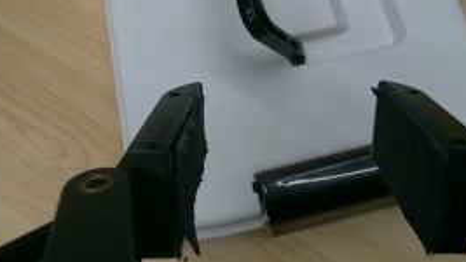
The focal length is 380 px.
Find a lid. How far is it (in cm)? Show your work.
Pixel: (178, 6)
Endpoints: (114, 61), (463, 14)
Apparent size = sqrt((463 - 114)^2 + (61 - 14)^2) = 352 px
Actual size: about 17.4 cm
Distance = focal length * actual size / apparent size = 380 * 17.4 / 352 = 18.8 cm
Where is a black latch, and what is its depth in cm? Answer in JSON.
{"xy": [322, 191], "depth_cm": 15.5}
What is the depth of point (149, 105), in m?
0.17
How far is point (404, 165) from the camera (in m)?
0.08
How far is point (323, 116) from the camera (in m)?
0.17
